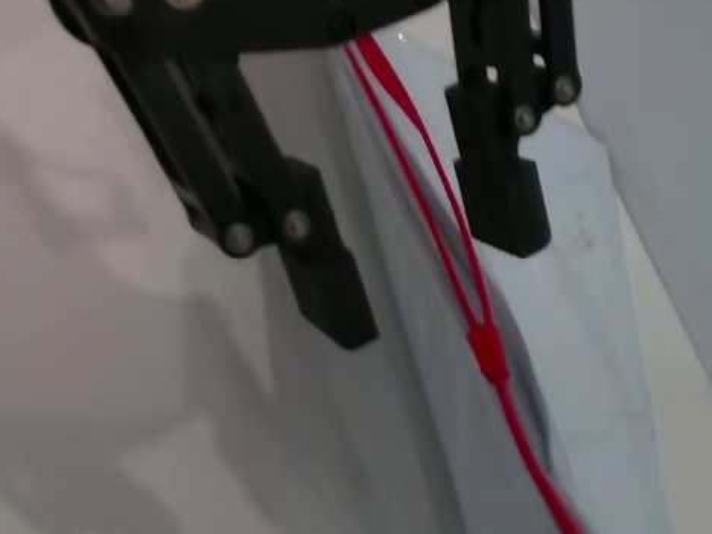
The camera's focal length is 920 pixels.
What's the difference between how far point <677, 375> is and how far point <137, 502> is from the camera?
about 0.166 metres
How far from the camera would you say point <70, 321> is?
about 0.253 metres
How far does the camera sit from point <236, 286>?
about 0.283 metres
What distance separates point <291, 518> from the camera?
about 0.265 metres
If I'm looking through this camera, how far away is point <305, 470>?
about 0.273 metres
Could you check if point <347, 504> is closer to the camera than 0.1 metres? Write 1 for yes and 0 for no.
0
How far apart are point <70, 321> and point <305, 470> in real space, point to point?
about 0.079 metres
